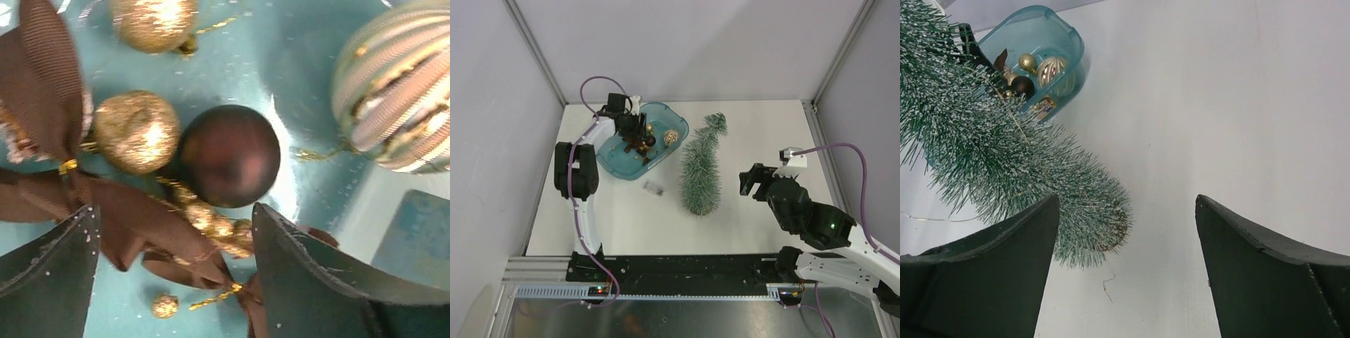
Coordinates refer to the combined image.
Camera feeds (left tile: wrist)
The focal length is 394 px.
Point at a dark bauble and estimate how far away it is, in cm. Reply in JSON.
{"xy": [229, 155], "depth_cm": 16.4}
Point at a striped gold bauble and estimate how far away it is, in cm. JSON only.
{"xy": [418, 87], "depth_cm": 15.0}
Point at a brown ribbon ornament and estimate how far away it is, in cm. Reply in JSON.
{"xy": [126, 224], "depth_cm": 16.9}
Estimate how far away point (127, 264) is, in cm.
17.2
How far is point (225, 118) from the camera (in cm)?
16.6
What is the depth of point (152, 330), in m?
0.217
